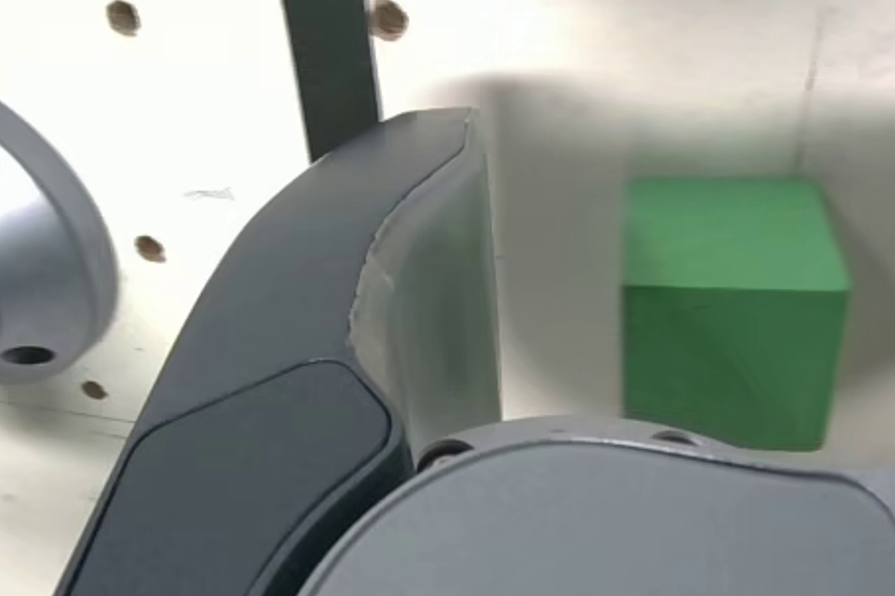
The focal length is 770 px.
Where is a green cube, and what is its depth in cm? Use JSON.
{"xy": [736, 274], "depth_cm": 13.8}
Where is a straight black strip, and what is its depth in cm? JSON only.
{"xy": [325, 6], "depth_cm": 16.6}
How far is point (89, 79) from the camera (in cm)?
18.7
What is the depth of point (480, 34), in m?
0.162
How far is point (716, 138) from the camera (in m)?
0.163
